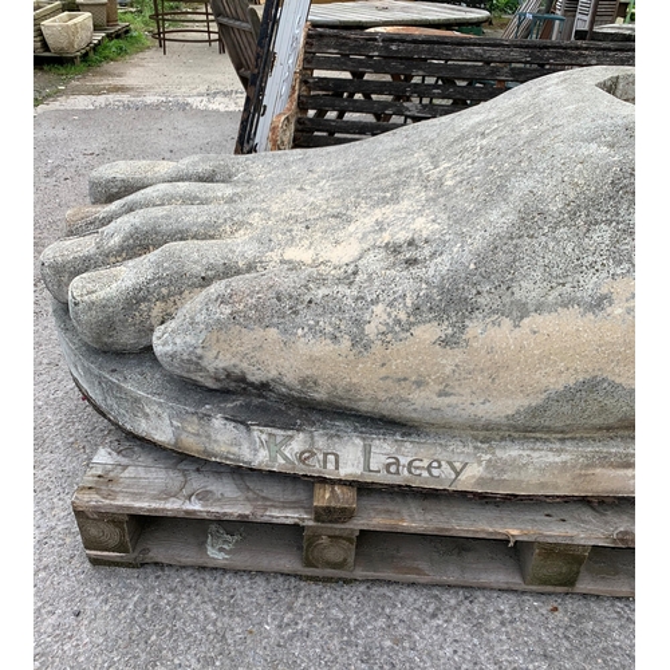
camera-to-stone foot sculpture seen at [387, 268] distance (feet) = 5.5
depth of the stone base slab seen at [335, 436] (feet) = 5.7
